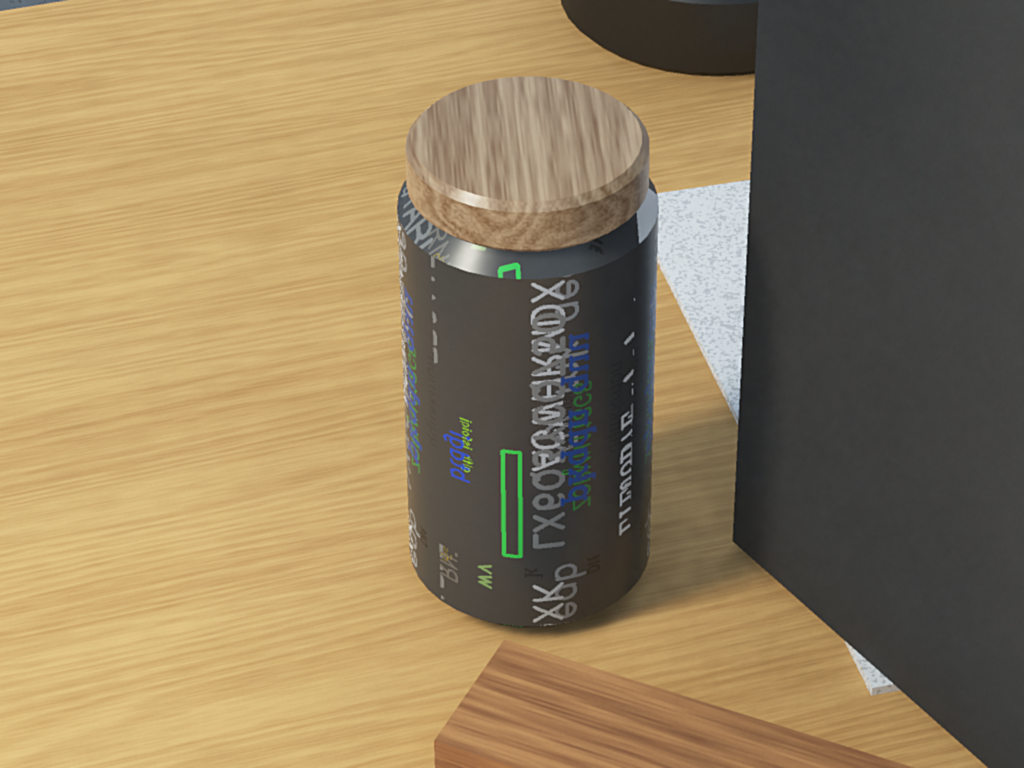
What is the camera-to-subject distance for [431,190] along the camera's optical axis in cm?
74.4

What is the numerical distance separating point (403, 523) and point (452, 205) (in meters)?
0.144

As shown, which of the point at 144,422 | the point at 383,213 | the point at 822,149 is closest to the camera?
the point at 822,149

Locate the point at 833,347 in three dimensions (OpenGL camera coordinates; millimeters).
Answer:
(82, 9, -766)

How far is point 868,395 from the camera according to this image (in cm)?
76.0

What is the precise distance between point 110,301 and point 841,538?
0.267m

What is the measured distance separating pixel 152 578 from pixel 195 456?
2.14 inches

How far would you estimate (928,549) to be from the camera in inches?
29.99

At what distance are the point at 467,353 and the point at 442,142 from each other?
0.176 ft

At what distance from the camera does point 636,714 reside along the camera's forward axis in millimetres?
756

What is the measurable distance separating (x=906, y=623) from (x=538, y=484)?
0.102 m

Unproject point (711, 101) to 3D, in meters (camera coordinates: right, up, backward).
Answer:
(0.068, 0.097, -1.033)

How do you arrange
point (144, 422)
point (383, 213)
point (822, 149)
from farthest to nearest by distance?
point (383, 213), point (144, 422), point (822, 149)

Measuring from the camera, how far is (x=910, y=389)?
74.3 cm

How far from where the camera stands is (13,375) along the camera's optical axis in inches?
35.96

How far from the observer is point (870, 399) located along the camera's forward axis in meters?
0.760

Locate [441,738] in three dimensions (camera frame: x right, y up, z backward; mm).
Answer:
(-18, -88, -750)

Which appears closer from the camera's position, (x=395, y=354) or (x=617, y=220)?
(x=617, y=220)

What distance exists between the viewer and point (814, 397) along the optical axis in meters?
0.782

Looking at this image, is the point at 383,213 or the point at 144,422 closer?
the point at 144,422

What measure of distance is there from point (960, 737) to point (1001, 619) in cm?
4.9

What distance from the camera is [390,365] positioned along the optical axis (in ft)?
3.005
